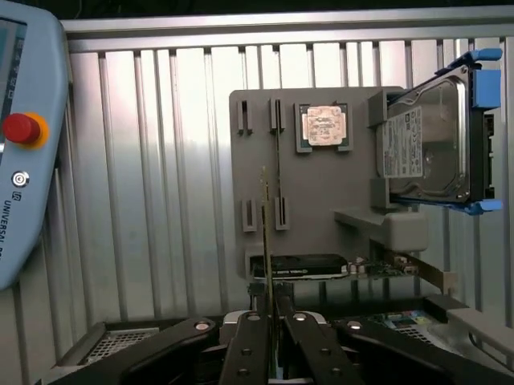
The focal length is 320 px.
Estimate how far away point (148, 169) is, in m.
0.365
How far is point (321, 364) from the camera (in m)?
0.078
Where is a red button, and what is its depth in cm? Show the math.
Pixel: (22, 130)
Edge pixels: (18, 143), (24, 115)
Span in pixels = sqrt((24 - 18)^2 + (143 - 115)^2) = 29 px
Physical span ≈ 2.8 cm
Depth = focal length * physical span / span in pixels = 320 * 2.8 / 29 = 30.9 cm
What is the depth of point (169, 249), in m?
0.370
